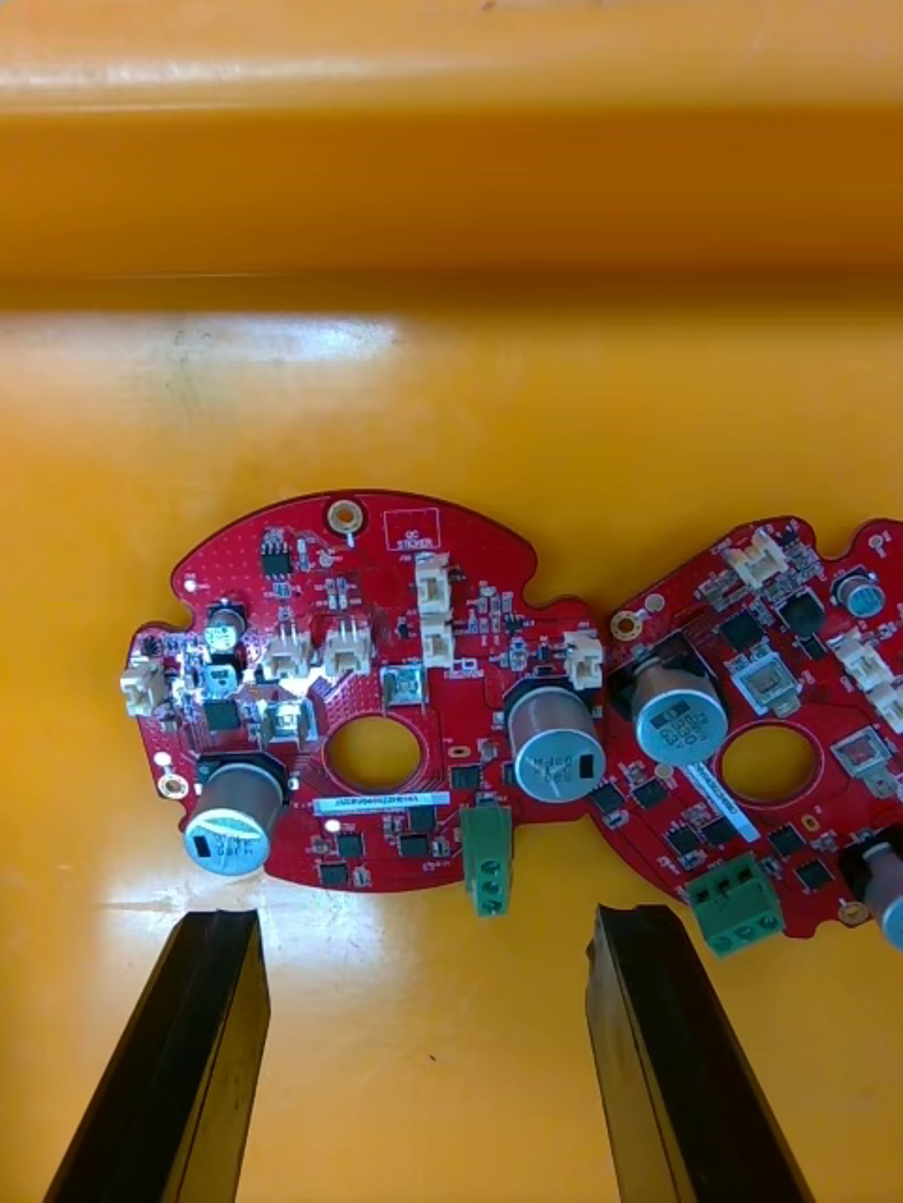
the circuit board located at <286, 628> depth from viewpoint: 135 mm
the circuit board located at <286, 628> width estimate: 87 mm
